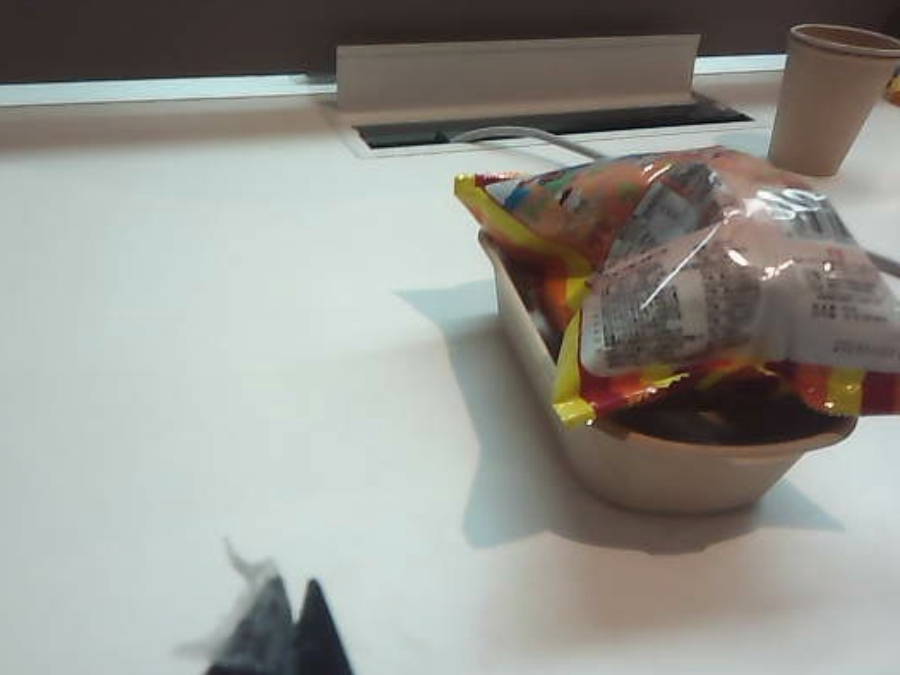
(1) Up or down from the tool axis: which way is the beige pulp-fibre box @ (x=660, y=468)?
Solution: down
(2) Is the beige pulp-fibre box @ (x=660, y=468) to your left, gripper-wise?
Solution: no
